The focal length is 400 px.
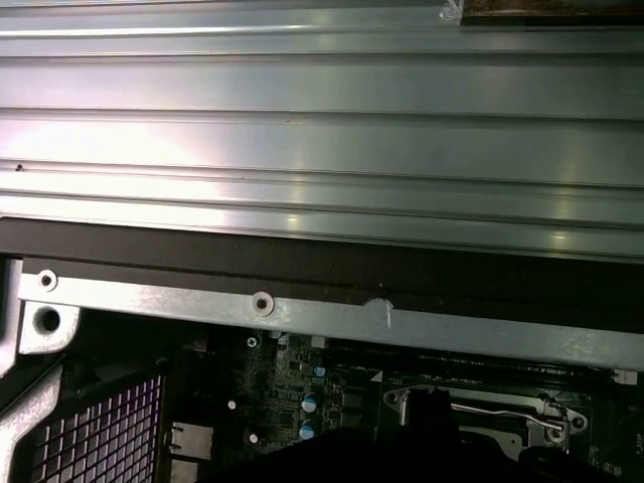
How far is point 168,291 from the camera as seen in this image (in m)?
0.082

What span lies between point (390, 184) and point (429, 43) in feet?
0.285

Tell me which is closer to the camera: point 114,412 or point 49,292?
point 49,292

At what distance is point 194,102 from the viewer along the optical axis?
0.260 m

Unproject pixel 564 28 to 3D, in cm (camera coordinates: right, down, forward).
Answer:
(13.9, -12.6, 22.5)

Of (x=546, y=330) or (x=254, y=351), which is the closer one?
(x=546, y=330)

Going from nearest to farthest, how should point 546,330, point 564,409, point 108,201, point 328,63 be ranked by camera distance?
point 546,330
point 564,409
point 328,63
point 108,201

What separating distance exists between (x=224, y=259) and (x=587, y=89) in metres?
0.236

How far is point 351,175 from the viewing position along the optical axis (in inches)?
9.56

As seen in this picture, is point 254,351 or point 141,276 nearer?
point 141,276

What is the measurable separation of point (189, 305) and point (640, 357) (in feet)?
0.271

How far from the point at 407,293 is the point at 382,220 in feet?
0.555

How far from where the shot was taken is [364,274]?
0.075m

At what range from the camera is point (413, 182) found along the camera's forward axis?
0.236m

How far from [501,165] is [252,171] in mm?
149

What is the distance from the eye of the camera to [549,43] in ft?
0.737

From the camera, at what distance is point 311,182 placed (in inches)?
9.75

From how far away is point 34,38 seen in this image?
0.283 metres

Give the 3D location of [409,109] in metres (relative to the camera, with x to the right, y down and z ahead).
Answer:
(0.053, -0.083, 0.236)

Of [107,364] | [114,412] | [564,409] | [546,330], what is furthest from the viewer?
[564,409]

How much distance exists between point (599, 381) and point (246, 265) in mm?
201

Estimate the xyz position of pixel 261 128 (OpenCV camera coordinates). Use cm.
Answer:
(-3.7, -7.6, 25.2)

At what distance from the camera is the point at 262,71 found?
9.95 inches
